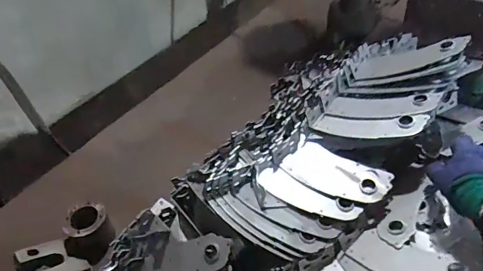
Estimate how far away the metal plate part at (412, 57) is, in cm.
71.7
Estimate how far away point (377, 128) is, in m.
0.66
